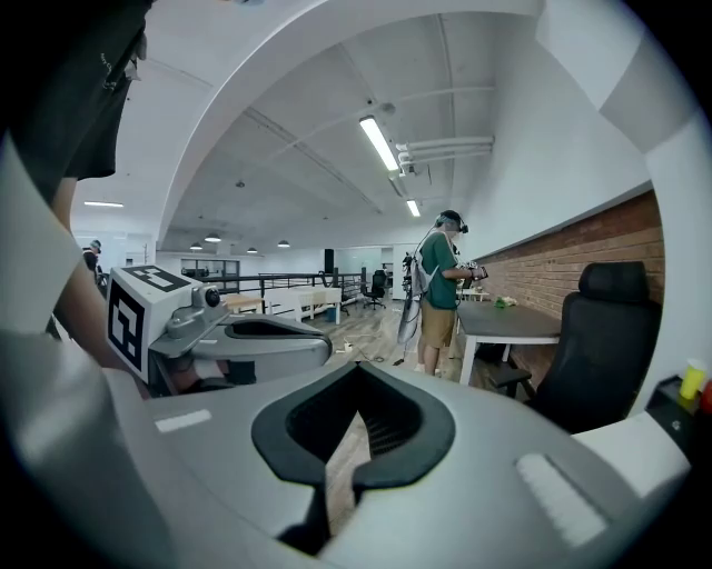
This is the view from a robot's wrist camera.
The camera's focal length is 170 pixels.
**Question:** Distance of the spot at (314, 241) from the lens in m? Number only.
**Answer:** 5.43

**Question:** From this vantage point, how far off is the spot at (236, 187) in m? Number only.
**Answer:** 3.23

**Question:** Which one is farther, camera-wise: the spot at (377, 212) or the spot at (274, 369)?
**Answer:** spot at (377, 212)

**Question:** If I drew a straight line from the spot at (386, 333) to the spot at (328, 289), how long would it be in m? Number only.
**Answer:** 1.38

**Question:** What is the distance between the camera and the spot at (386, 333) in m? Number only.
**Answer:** 2.98

